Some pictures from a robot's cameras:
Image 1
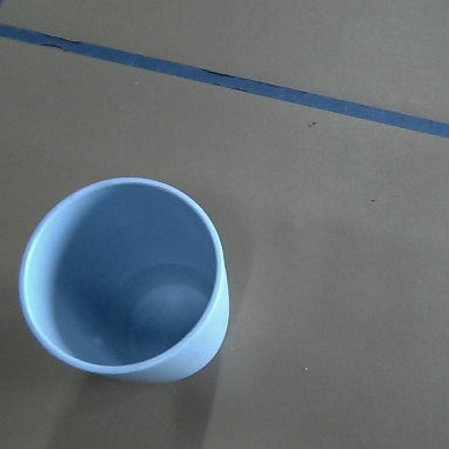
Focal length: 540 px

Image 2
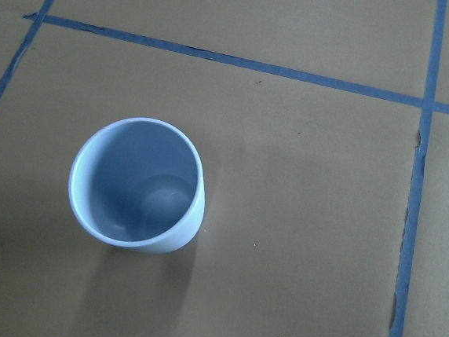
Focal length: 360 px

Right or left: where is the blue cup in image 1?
left
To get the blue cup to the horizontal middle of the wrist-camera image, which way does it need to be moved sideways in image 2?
right
